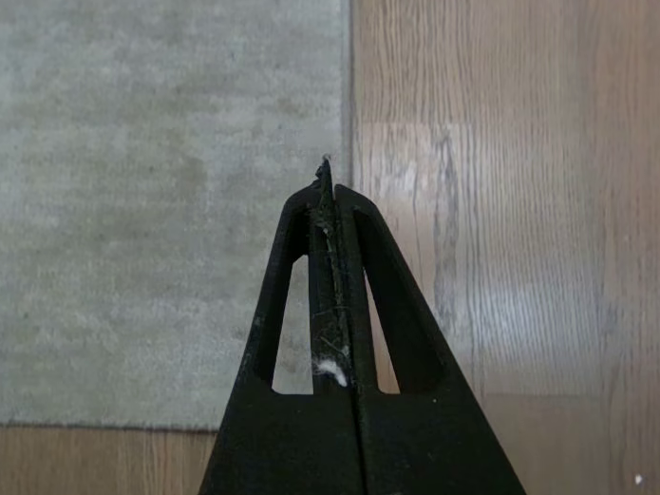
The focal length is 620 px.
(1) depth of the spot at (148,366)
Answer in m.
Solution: 0.624 meters
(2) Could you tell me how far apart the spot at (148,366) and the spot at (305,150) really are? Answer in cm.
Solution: 28.3 centimeters
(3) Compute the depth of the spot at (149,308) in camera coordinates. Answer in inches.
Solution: 25.0 inches
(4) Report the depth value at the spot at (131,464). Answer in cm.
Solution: 62.4 centimeters
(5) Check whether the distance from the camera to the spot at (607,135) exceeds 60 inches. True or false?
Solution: false
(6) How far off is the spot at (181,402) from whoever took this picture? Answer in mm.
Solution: 616 millimeters
